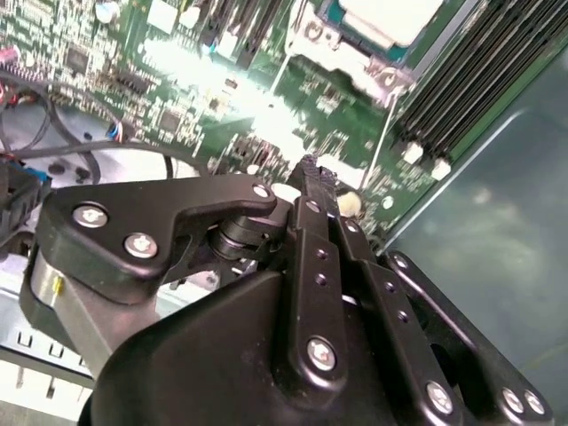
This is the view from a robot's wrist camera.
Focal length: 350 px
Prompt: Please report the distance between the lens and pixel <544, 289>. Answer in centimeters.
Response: around 20.2 centimeters

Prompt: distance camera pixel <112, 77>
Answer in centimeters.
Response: around 20.0 centimeters

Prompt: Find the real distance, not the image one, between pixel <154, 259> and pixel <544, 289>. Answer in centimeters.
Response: around 22.4 centimeters

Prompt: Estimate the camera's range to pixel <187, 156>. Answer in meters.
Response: around 0.215 meters

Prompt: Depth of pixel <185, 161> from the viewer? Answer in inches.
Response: around 8.5 inches

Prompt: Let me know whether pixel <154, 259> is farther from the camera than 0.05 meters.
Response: yes

